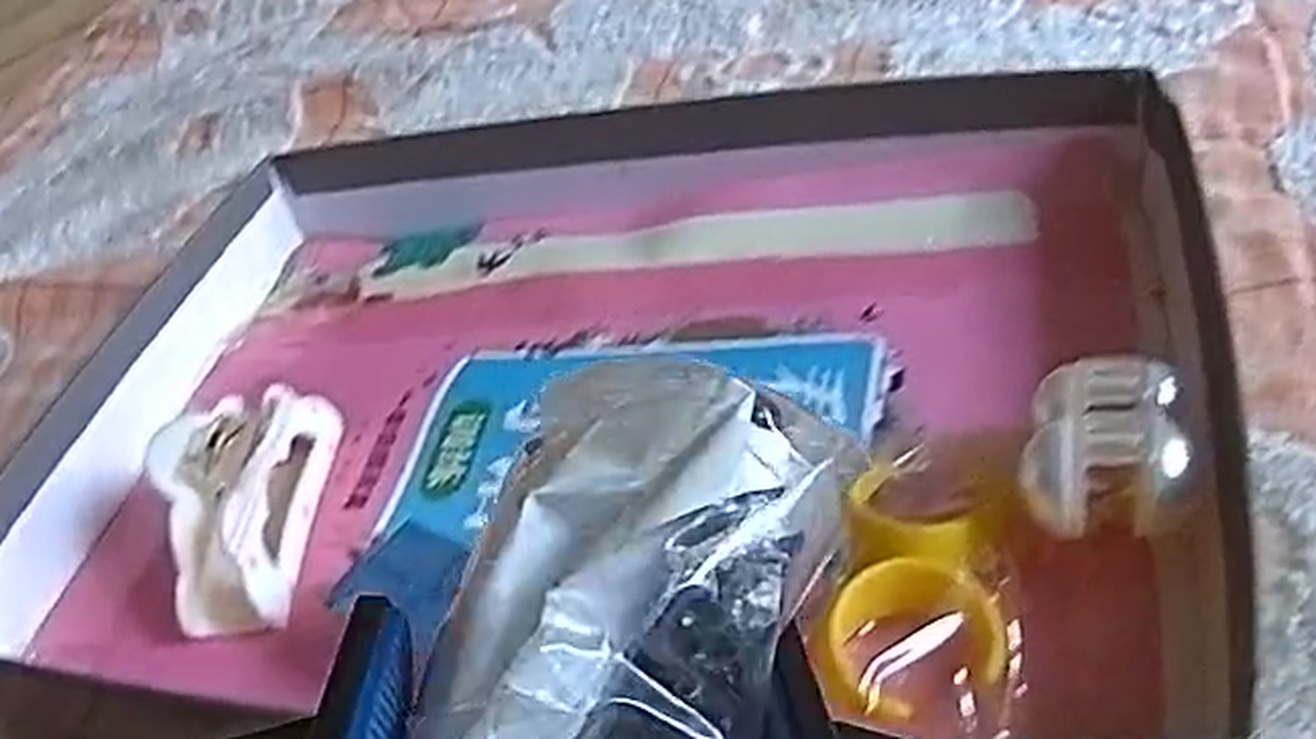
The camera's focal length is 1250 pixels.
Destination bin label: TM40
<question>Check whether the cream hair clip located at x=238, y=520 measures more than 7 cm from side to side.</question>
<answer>No</answer>
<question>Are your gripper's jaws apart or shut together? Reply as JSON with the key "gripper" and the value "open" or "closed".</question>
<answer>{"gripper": "open"}</answer>
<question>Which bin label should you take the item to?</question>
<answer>TM40</answer>
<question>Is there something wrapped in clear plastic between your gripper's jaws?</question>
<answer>Yes, a clear plastic wrapping with something dark inside is between the jaws.</answer>
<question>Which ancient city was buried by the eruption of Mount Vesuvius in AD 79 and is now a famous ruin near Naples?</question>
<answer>Pompeii</answer>
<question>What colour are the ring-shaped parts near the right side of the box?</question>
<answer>Yellow</answer>
